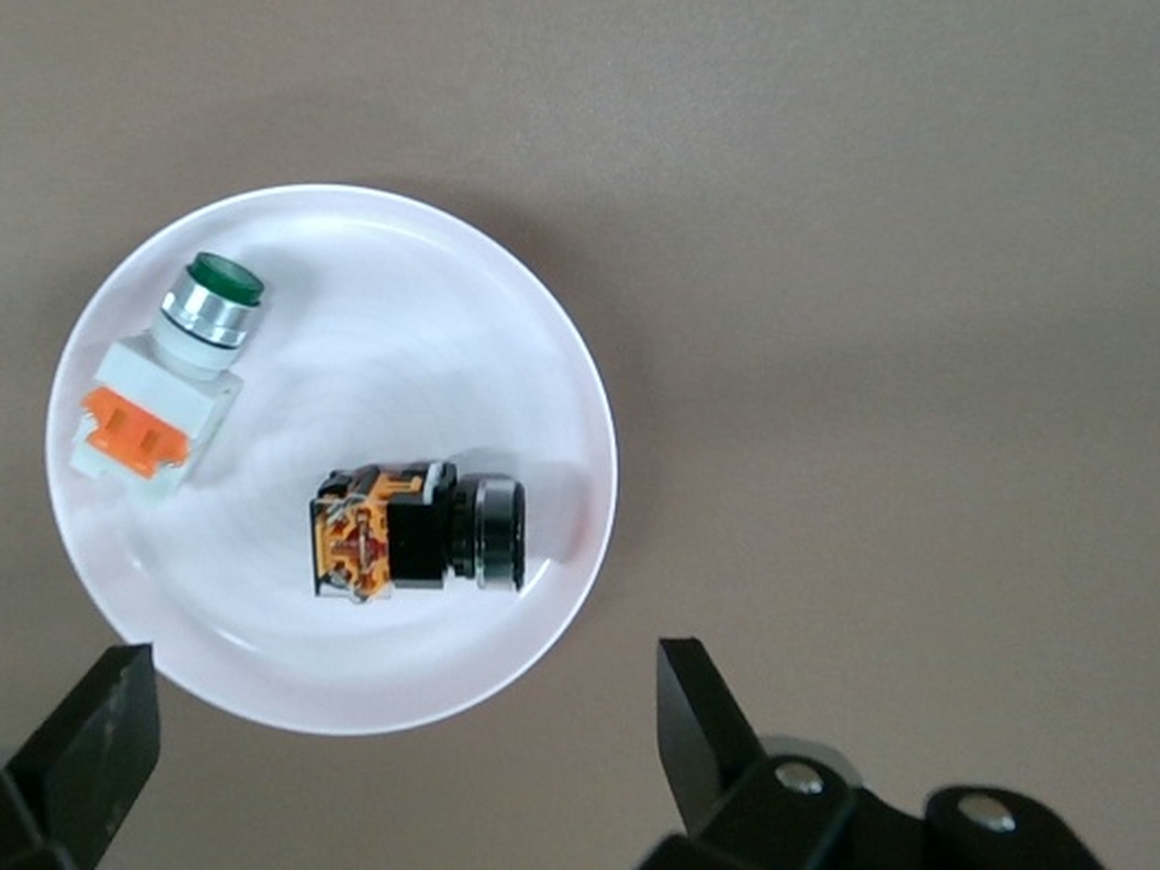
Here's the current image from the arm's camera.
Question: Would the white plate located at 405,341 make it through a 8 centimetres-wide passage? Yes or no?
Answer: no

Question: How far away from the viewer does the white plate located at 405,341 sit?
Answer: About 28.2 centimetres.

